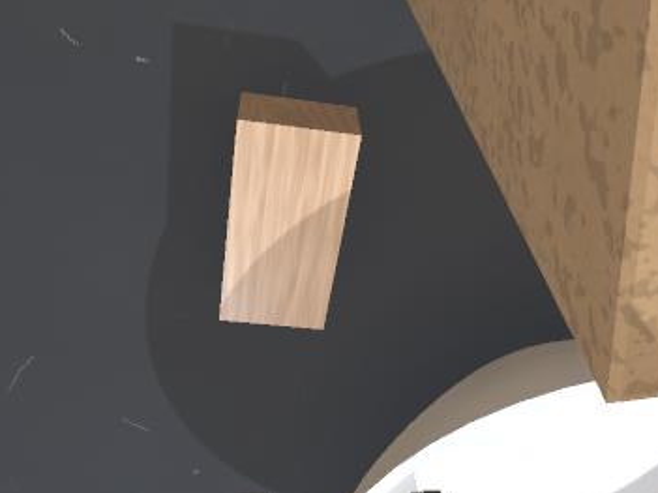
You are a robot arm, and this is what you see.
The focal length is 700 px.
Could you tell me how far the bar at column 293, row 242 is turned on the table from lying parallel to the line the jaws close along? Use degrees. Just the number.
80
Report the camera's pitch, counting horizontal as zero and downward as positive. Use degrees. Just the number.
56
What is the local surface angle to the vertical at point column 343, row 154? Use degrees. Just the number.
90
